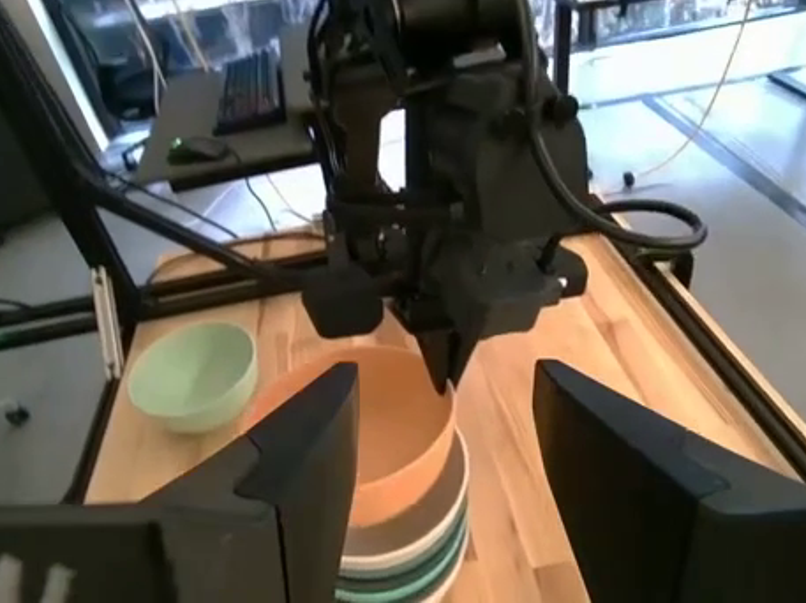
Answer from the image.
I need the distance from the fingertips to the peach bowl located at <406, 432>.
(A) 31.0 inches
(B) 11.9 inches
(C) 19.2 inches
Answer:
(B)
